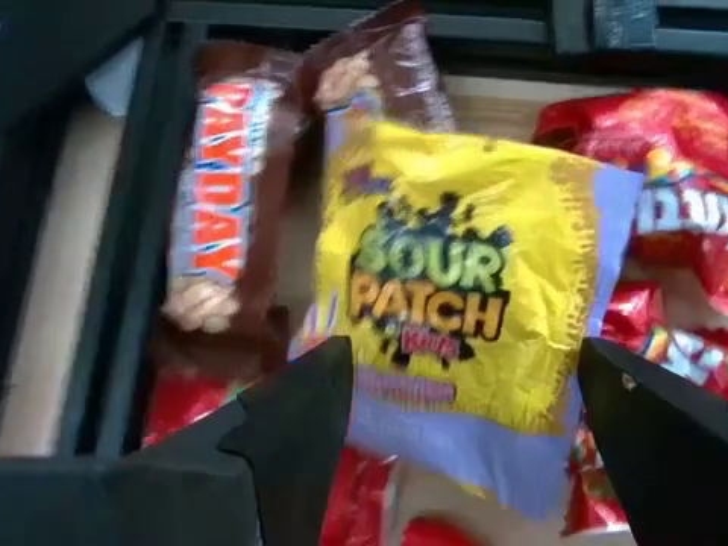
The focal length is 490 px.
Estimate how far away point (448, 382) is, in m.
0.109
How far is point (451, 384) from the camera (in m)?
0.109
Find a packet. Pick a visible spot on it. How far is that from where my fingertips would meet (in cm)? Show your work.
Where the fingertips would meet: pixel (473, 363), depth ≈ 11.0 cm
Packet: pixel (473, 240), depth ≈ 10.7 cm
Forward = object depth - fingertip depth = 10.7 - 11.0 = -0.3 cm
Right of the fingertips ≈ 0.0 cm
Down from the fingertips ≈ -2.7 cm
Total distance = sqrt(forward^2 + right^2 + down^2) = sqrt((-0.3)^2 + 0.0^2 + (-2.7)^2) = 2.7 cm
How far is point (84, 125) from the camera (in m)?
0.151
